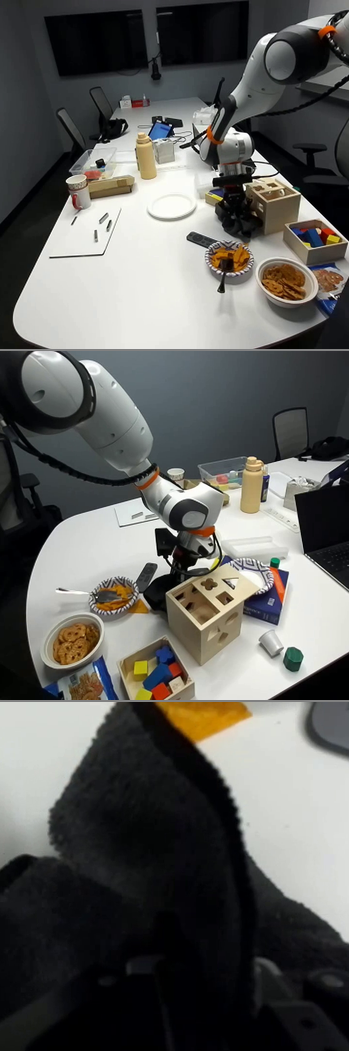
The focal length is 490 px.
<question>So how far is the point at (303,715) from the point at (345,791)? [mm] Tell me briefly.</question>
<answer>Best guess: 36 millimetres.</answer>
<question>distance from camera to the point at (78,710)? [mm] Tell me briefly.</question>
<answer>Its depth is about 213 millimetres.</answer>
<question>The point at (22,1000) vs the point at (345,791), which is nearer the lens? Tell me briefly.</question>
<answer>The point at (22,1000), it seems.</answer>
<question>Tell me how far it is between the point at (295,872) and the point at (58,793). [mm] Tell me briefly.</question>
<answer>Close to 104 millimetres.</answer>
